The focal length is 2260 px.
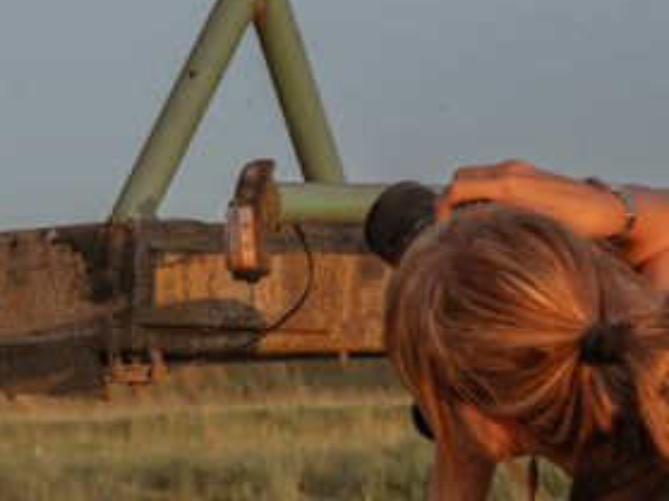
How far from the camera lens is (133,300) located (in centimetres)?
347

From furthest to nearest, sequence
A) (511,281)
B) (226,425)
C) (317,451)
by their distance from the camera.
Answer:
1. (226,425)
2. (317,451)
3. (511,281)

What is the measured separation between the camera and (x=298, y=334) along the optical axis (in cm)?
364

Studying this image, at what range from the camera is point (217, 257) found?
3514 mm

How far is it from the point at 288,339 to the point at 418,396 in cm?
113

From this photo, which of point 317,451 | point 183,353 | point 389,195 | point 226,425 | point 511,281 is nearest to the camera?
point 511,281

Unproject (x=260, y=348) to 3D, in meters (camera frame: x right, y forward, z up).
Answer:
(-0.12, 3.63, -0.16)

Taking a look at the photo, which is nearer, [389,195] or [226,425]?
[389,195]

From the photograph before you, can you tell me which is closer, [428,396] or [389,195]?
[428,396]

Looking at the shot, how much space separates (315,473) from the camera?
16.9 meters

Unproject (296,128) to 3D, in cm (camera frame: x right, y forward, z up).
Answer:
(-7, 400, 22)

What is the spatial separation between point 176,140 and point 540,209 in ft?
3.78

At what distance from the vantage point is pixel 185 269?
138 inches

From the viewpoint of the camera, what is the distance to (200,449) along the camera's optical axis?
1936 centimetres

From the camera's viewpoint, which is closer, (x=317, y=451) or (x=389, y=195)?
(x=389, y=195)

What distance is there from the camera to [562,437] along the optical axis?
2470mm

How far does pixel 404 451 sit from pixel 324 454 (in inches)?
28.5

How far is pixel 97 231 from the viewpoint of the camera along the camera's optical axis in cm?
353

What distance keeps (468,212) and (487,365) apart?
217 millimetres

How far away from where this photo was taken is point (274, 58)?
4.01 meters

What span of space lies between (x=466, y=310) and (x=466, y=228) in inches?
4.8

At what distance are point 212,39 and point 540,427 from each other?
5.20ft

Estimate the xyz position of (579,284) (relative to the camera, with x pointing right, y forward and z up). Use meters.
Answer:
(0.26, 2.42, -0.04)
